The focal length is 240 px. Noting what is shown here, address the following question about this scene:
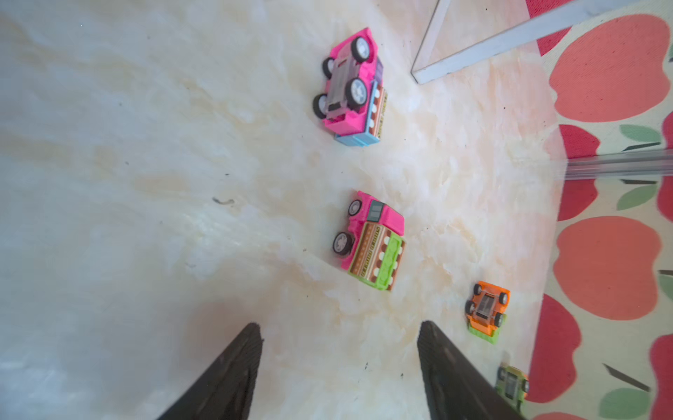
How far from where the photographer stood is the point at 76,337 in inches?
3.29

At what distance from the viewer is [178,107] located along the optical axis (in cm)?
10.0

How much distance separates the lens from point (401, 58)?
185 millimetres

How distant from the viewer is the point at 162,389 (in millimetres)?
98

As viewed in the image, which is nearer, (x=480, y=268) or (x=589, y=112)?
(x=480, y=268)

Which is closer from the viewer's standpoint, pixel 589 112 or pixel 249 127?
pixel 249 127

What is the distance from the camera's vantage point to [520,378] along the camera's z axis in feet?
0.978

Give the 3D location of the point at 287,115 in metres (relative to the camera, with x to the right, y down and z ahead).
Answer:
(-0.027, -0.045, 0.130)

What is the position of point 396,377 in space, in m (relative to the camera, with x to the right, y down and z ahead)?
(0.047, 0.130, 0.188)

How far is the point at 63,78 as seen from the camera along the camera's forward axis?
0.080 meters

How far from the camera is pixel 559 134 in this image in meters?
0.474

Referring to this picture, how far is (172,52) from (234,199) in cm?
6.2

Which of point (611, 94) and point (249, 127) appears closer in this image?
point (249, 127)

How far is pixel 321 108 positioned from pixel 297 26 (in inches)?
1.71

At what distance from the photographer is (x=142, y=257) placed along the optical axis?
0.094 metres

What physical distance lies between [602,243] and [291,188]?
0.661m

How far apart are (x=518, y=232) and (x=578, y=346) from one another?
0.915 ft

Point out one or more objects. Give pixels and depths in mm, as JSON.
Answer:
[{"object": "green truck", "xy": [512, 386], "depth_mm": 299}, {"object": "pink-green truck", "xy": [375, 242], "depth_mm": 128}, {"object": "overturned pink-blue truck", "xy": [349, 91], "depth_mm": 118}, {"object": "orange truck", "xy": [486, 311], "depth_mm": 244}]
